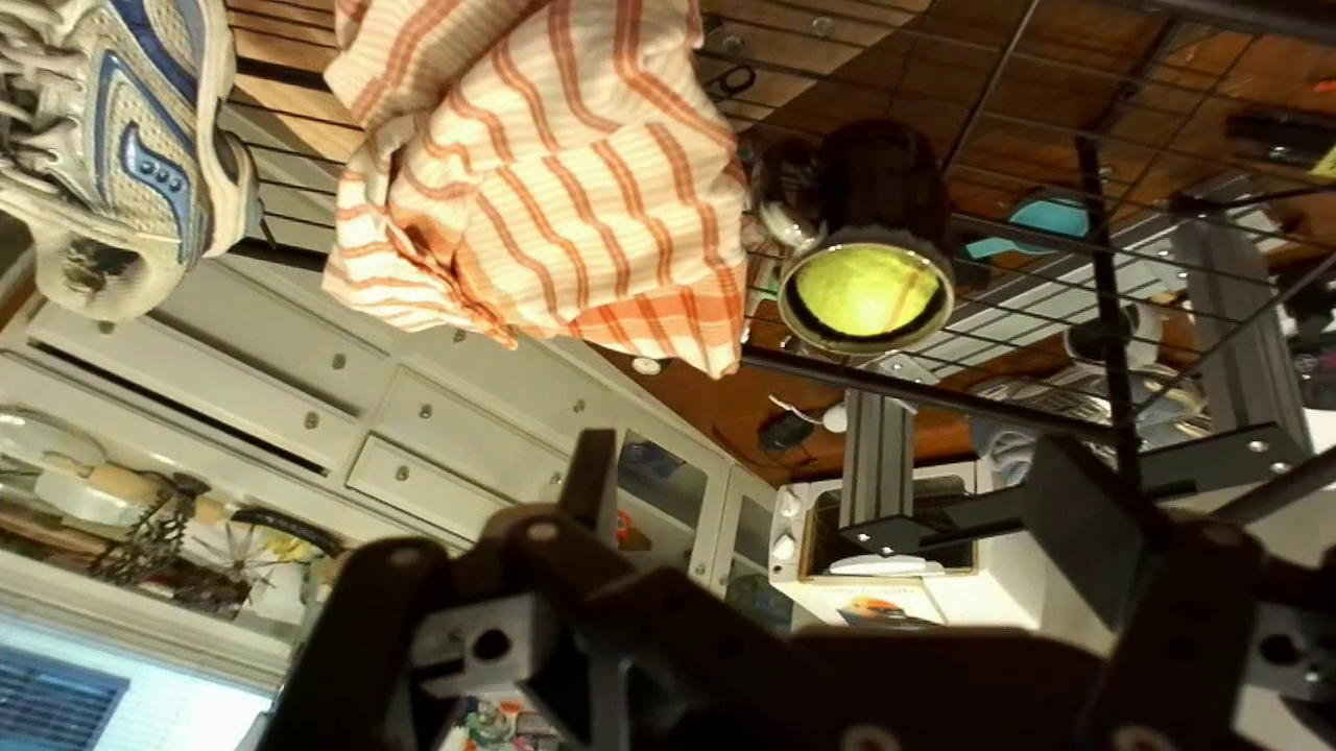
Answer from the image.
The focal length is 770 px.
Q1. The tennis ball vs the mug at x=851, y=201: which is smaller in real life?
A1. The tennis ball

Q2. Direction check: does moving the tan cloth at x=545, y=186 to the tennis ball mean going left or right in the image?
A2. Right

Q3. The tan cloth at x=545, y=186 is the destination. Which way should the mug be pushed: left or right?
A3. Left

